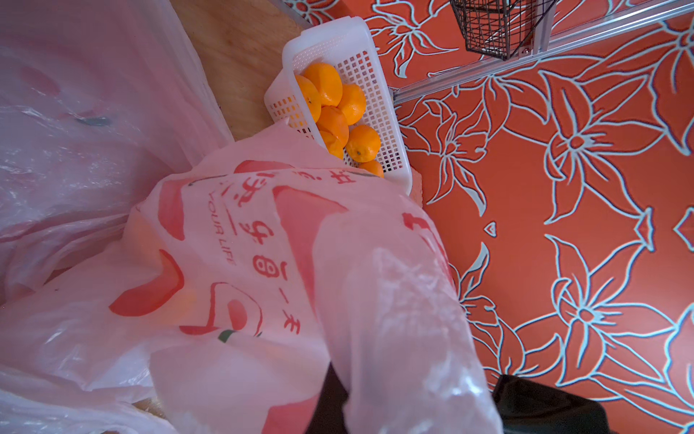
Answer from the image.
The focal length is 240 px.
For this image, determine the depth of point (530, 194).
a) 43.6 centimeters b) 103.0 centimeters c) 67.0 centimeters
c)
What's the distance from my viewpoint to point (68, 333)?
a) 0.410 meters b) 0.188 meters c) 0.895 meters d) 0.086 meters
b)
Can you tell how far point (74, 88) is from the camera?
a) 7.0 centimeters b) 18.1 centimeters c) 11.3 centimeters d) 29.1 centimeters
b)
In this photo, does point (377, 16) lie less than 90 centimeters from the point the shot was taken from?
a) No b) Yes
b)
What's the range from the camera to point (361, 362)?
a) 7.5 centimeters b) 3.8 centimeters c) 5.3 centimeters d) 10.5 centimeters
a)
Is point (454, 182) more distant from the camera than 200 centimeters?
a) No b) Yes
a)
